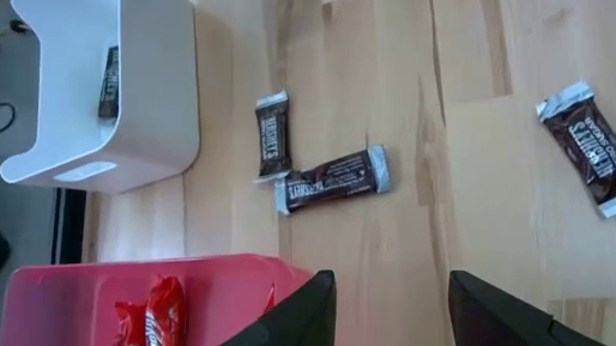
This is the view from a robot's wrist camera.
Depth aside, aligning with the white basket at x=151, y=97 needs a move of 6.5 inches left and 1.7 inches up.
The distance from the camera to the white basket at x=151, y=97 is 11.4 inches.
